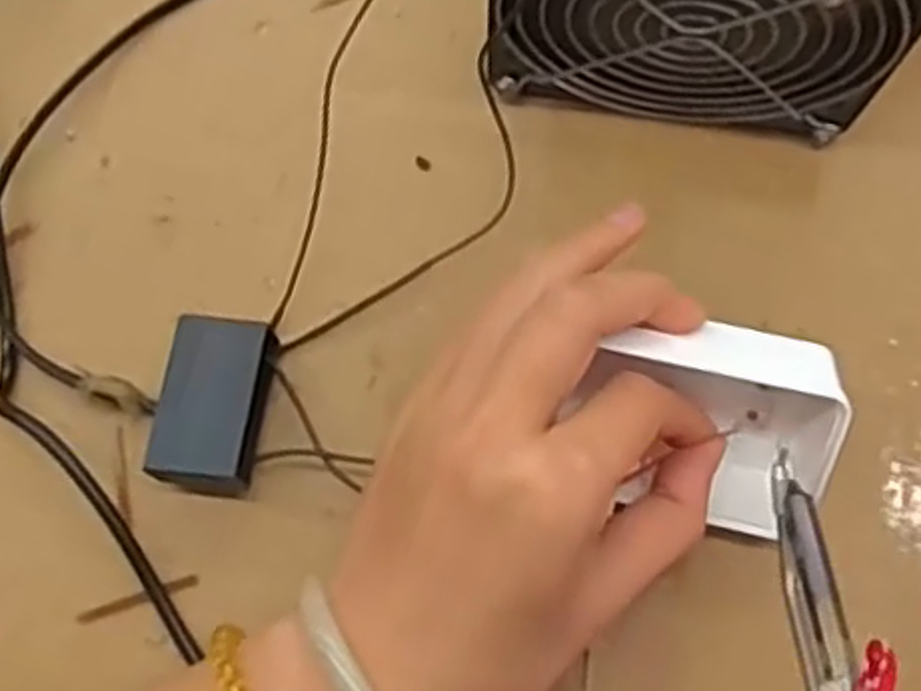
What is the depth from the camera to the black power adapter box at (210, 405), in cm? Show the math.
Edge pixels: (228, 317), (192, 492)
Physical size parallel to the image plane ~ 5.4 cm
Size in pixels = sqrt((228 - 192)**2 + (492 - 317)**2) = 179 px
Focal length ~ 1110 px
Depth = focal length * physical size / size in pixels = 1110 * 5.4 / 179 = 33.5 cm
